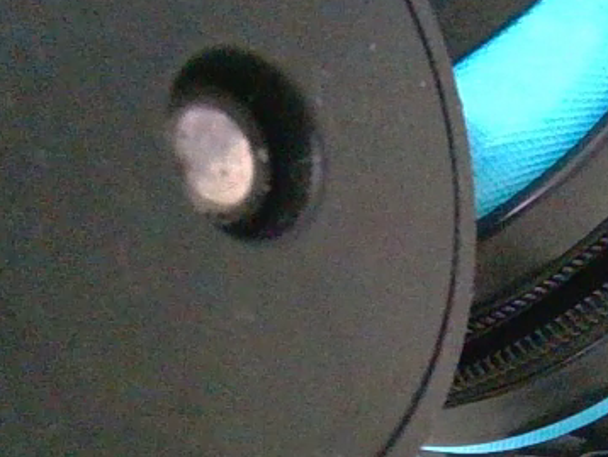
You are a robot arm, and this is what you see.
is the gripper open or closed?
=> can't tell, since no gripper fingers are clearly visible in this view.
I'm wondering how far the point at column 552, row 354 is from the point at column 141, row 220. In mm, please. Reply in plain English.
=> Taking depth into account, the point at column 141, row 220 and the point at column 552, row 354 are 75 millimeters apart.
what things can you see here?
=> a dark grey disc with a recessed hole, a pale round-ended peg in the hole, some bright blue-green textured material, and dark ridged curved parts.
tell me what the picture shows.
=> it's a grainy close-up of a dark round-edged surface with a pale peg set in a hole, with bright turquoise material and ridged dark curves off to the right.
